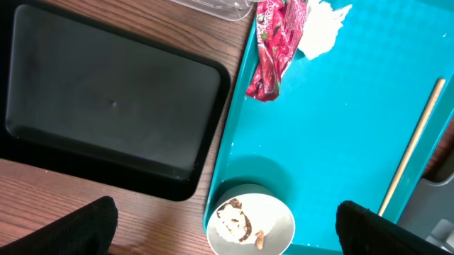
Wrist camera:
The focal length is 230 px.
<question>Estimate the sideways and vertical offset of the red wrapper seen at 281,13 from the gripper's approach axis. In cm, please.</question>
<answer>5.9 cm to the right and 7.4 cm up.</answer>
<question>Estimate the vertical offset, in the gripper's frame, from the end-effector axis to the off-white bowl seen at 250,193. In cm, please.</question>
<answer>14.2 cm down.</answer>
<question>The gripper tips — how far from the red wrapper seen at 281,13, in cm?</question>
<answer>23.3 cm.</answer>
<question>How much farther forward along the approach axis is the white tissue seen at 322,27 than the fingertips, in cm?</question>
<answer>20.8 cm.</answer>
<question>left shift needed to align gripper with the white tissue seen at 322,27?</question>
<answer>No.</answer>
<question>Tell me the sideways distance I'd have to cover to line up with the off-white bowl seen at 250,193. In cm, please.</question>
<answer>3.0 cm to the right.</answer>
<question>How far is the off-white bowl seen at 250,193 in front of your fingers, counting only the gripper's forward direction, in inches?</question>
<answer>6.6 in.</answer>
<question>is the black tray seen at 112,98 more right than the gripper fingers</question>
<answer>No.</answer>
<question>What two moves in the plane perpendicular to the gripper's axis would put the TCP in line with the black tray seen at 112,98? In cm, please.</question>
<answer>14.8 cm to the left and 2.3 cm down.</answer>
